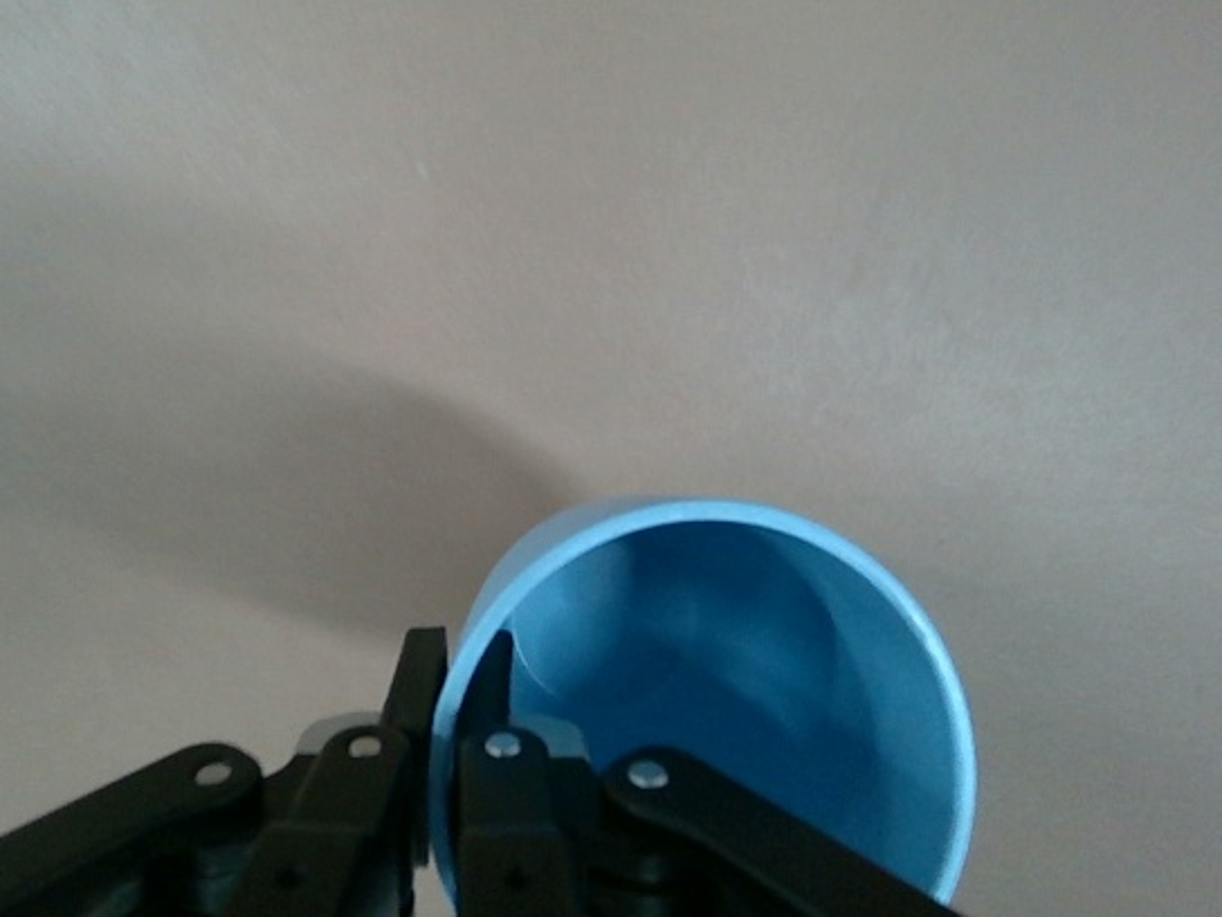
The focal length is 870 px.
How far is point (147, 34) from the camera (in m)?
0.248
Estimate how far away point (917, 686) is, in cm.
14.6
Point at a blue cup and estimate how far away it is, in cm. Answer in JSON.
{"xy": [731, 634], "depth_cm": 19.9}
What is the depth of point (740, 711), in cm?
18.9
